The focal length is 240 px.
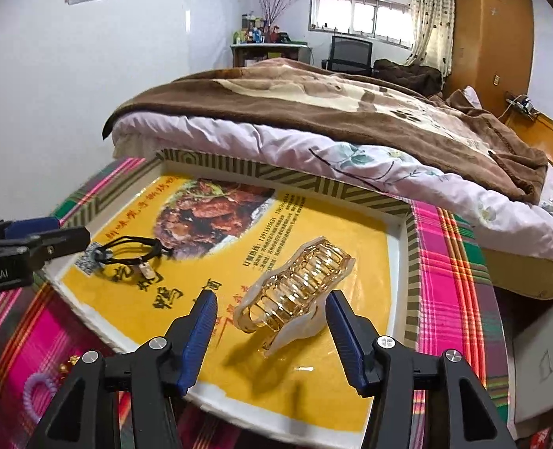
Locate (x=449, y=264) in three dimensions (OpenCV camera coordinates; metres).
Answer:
(0.188, 0.041, 0.212)

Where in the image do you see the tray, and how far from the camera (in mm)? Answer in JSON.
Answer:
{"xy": [311, 184], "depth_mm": 260}

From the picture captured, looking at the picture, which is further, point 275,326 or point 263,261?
point 263,261

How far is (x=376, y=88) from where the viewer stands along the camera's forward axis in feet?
4.30

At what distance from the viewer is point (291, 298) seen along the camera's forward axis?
130mm

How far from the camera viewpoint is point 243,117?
59.1cm

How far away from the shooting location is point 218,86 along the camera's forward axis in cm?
73.6

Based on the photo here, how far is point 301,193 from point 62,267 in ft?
0.93

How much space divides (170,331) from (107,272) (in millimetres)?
157

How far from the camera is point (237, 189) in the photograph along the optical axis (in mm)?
285

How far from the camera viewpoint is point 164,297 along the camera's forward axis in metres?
0.17

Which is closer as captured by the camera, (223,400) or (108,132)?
(223,400)

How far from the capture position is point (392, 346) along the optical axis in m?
0.07

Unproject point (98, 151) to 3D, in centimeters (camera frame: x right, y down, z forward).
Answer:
(-104.5, -44.7, 110.5)

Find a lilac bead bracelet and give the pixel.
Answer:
(39,388)

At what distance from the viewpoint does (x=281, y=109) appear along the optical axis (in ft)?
2.17

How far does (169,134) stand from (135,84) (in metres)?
1.08

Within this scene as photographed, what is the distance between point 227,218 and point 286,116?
47.4cm

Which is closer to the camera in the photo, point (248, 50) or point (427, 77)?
point (427, 77)

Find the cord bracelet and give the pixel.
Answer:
[134, 250]
